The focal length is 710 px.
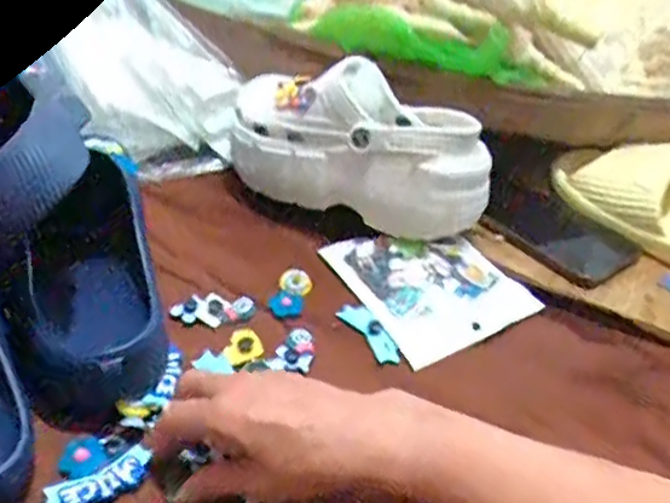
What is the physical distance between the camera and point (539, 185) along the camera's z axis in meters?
0.672

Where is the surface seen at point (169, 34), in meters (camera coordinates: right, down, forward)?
(-0.159, -0.209, 0.689)

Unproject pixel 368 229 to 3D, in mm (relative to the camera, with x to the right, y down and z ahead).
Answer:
(27, -18, 588)

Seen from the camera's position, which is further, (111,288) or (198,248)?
(198,248)

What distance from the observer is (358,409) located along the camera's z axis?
1.238 feet

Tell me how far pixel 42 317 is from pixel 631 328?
407mm

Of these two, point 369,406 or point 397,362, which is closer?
point 369,406

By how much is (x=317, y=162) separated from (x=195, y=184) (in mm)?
136

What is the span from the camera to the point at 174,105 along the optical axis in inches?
26.72

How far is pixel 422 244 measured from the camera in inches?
22.21

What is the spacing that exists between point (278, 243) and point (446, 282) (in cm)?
14.4

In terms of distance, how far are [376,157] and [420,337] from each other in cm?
14.7

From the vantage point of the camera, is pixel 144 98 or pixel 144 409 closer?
pixel 144 409

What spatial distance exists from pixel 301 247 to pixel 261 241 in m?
0.033

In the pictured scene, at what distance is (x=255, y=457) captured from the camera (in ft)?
1.193

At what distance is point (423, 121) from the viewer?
0.592 meters

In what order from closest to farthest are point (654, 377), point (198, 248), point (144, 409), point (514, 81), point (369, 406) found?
point (369, 406) → point (144, 409) → point (654, 377) → point (198, 248) → point (514, 81)

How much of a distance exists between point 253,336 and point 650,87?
22.77 inches

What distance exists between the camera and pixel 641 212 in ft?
1.952

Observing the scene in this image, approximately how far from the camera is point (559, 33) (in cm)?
67.7

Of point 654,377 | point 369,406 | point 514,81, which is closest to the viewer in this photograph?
point 369,406

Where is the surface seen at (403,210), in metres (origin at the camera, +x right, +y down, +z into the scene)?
(0.054, -0.032, 0.566)

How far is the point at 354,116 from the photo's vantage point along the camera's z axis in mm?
560
